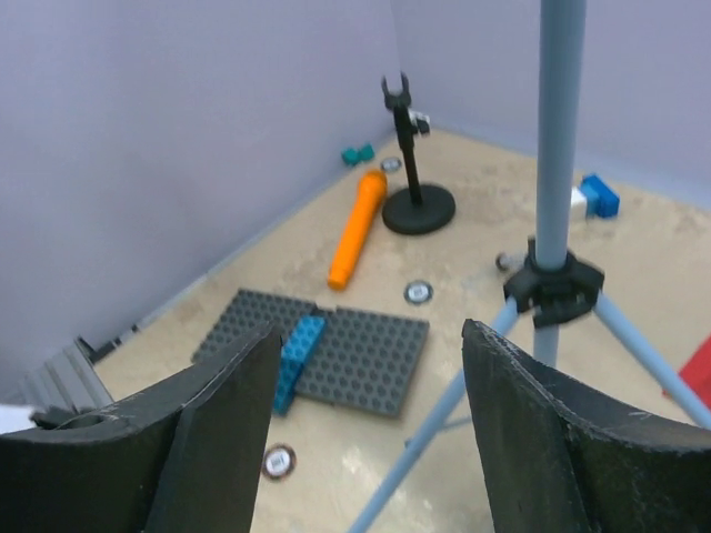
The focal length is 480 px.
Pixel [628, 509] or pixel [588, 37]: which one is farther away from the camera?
pixel [588, 37]
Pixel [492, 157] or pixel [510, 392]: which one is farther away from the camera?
pixel [492, 157]
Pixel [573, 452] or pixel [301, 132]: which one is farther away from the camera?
pixel [301, 132]
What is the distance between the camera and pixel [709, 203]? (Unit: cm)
62.9 centimeters
